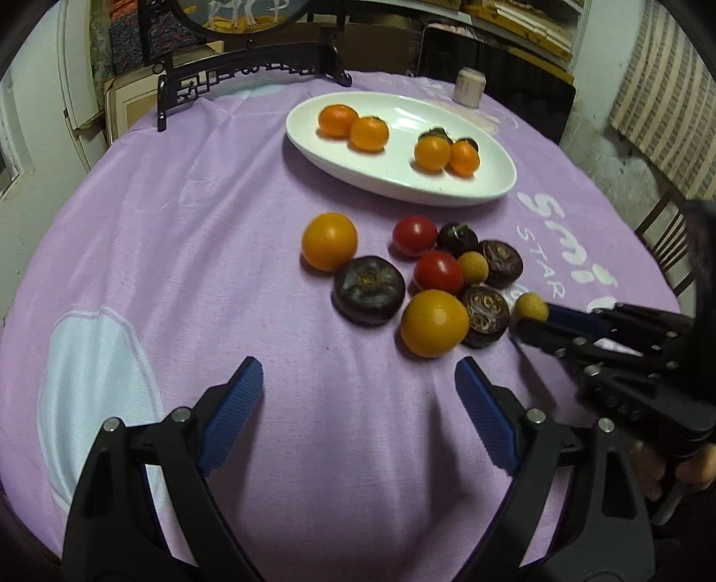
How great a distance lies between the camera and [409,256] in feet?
0.64

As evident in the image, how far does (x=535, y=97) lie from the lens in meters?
1.13

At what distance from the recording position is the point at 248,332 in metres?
0.14

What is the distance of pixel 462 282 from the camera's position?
16.3cm

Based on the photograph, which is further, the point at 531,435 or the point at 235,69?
the point at 235,69

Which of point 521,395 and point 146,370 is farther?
point 521,395

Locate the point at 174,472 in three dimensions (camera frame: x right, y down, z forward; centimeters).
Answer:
(-4.5, 4.7, 4.5)

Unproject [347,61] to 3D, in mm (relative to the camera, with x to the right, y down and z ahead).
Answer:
(-41, -957, 893)

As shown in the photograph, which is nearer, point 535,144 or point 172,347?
point 172,347

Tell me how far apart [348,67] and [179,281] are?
1.21m

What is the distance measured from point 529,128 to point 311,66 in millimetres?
501

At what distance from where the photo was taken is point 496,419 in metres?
0.07

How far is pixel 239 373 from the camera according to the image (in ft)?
0.32

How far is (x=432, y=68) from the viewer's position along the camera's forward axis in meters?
2.38

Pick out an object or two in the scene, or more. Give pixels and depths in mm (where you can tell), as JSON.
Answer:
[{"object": "striped curtain", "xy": [662, 90]}, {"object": "lilac printed tablecloth", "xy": [179, 269], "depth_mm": 153}]

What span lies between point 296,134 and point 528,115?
5.913 ft

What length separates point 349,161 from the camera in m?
0.25

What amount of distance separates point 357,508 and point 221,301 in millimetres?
137
